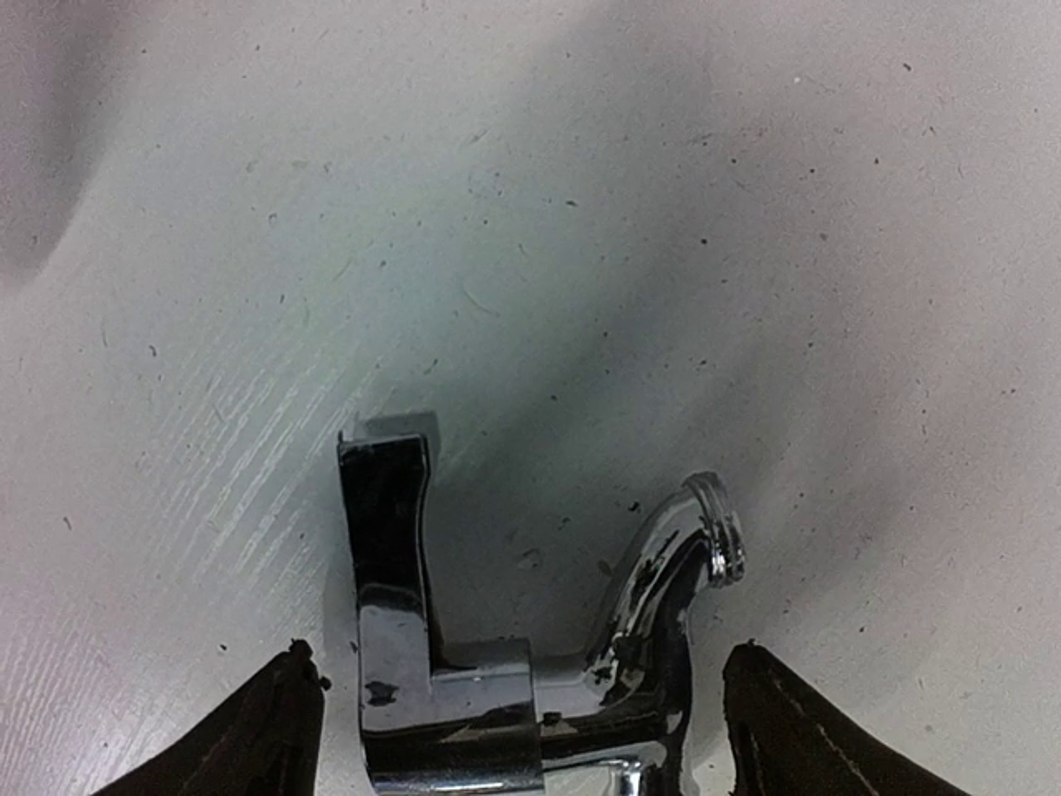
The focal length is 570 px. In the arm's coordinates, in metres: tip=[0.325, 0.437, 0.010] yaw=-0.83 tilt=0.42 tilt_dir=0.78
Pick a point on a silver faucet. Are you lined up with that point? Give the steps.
Silver faucet: pixel (466, 720)
Spot straight below the gripper: (531, 684)
Error right in the picture ≈ -0.010 m
Error up in the picture ≈ 0.002 m
Picture right, in the arm's axes = (cos(yaw), sin(yaw)) = (cos(-0.83), sin(-0.83)) = (0.675, -0.738)
Picture up, in the arm's axes = (-sin(yaw), cos(yaw)) = (0.738, 0.675)
Move = error right × picture right + error up × picture up = -0.010 × (0.675, -0.738) + 0.002 × (0.738, 0.675) = (-0.005, 0.009) m
Goal = tip + move = (0.325, 0.437) + (-0.005, 0.009) = (0.320, 0.446) m
Length of the move = √((-0.005)² + 0.009²) = 0.010 m
Lined up (within 0.02 m)? 0.010 < 0.02, so yes
